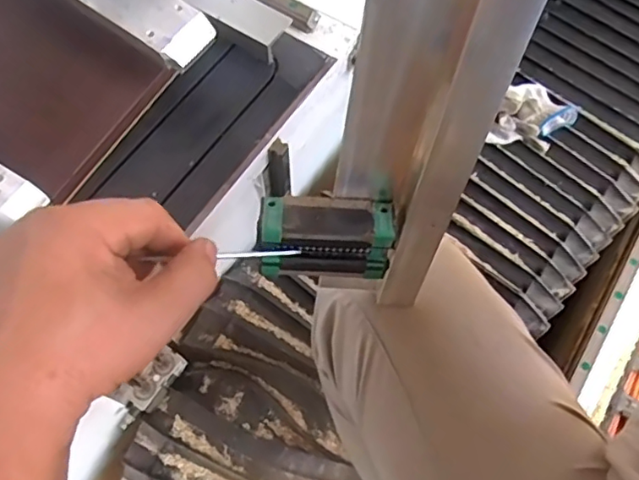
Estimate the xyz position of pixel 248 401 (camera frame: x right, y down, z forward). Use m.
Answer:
(-0.084, 0.189, 0.660)

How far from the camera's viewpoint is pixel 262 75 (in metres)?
0.699

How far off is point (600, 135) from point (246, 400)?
0.651 meters

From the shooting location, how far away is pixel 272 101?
66.8 centimetres

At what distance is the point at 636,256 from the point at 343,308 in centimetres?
61.1

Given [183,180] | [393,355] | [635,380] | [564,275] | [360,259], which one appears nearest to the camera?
[360,259]

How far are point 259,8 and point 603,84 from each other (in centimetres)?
56.6

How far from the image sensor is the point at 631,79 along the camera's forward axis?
0.887 metres

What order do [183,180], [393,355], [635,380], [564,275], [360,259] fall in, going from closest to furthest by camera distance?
[360,259], [393,355], [183,180], [564,275], [635,380]

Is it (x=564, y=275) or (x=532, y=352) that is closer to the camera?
(x=532, y=352)

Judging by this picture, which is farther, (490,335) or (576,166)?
(576,166)

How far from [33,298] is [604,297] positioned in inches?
31.72

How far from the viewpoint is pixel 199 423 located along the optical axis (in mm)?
663

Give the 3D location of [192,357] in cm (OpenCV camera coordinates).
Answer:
(-16.1, 14.8, 71.4)

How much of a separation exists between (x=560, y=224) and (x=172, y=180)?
0.547m

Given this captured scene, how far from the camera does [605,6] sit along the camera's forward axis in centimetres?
93.5

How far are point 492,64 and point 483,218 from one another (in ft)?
1.977

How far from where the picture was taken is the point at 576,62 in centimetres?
91.7

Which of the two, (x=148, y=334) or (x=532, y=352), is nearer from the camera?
(x=148, y=334)

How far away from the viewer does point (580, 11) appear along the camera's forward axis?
952mm

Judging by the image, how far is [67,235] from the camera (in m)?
0.252

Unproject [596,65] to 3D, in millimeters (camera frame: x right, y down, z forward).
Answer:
(446, -281, 908)

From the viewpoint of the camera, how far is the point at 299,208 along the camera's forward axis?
31.1 centimetres
